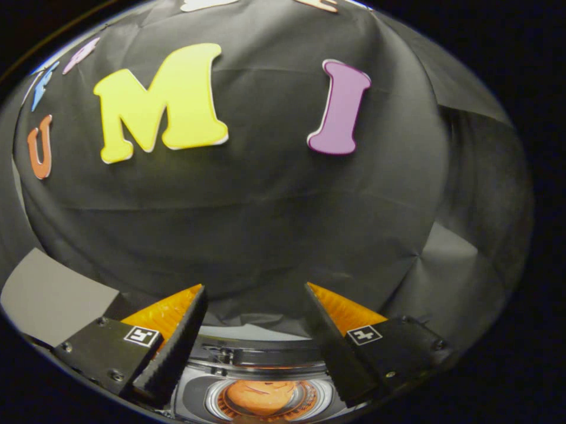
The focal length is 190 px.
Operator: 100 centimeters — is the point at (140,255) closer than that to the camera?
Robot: yes
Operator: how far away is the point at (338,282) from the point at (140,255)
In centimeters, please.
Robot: The actual distance between the point at (140,255) and the point at (338,282) is close to 75.9 centimeters.
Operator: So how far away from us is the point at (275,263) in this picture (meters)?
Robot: The range from the camera to the point at (275,263) is 0.631 meters.
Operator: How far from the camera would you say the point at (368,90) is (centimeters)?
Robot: The distance from the camera to the point at (368,90) is 35.4 centimeters.
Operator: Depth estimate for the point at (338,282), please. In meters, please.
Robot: Seen from the camera, the point at (338,282) lies at a depth of 0.665 meters.
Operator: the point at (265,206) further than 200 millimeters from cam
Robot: yes
